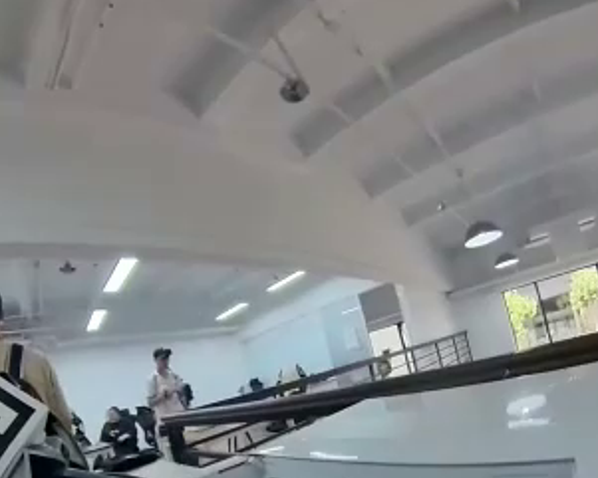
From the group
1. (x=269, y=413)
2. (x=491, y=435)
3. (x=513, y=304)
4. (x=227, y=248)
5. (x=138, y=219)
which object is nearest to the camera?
(x=491, y=435)

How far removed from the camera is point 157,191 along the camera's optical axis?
241.2 cm

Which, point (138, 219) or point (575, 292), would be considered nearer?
point (138, 219)

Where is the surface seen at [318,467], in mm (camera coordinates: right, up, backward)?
(13, -214, -228)

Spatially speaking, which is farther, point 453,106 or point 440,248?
point 440,248

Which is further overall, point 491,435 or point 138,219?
point 138,219

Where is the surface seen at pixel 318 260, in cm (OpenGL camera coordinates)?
(22.0, -23.8, -339.6)

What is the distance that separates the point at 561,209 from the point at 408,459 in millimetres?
6179

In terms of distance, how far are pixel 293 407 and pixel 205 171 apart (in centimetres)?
244.4

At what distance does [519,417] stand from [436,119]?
13.522 ft

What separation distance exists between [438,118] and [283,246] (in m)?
2.525

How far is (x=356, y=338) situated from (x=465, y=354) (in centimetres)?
203.4

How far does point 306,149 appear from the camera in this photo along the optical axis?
386.5 centimetres

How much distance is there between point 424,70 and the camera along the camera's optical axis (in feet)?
9.651

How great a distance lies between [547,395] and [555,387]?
0.031 metres

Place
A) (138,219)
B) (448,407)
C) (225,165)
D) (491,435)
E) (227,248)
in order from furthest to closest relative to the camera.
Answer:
(225,165) > (227,248) > (138,219) > (448,407) > (491,435)

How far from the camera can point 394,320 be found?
4.525 metres

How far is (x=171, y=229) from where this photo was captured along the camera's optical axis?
2344mm

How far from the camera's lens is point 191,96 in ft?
9.507

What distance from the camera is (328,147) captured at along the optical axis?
3924 mm

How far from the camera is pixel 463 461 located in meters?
0.141

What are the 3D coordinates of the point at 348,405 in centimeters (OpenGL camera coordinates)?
(12.9, -45.0, -72.0)

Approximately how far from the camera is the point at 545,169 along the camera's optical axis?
12.782 ft
